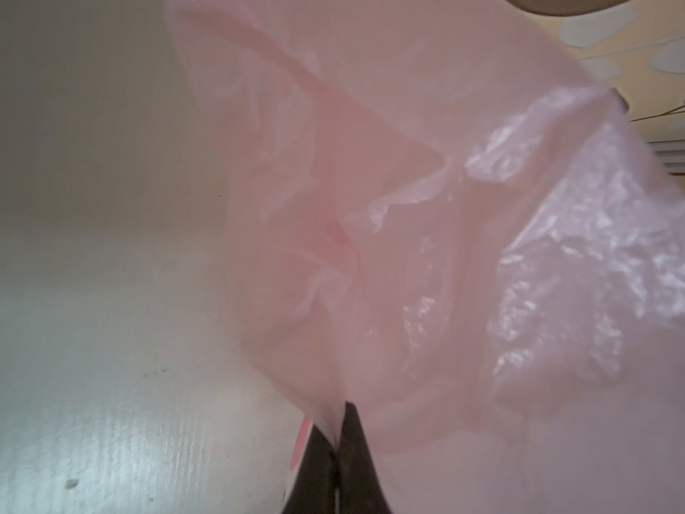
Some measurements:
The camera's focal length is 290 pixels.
Measured from the camera, point column 135, row 64 is 4.2 inches away.
The camera sees point column 26, row 205 at a depth of 3.6 inches.
Between point column 671, row 64 and point column 77, row 58, the more distant from the lens is point column 671, row 64.
In this image, the depth of point column 92, row 290 is roughly 4.2 inches.
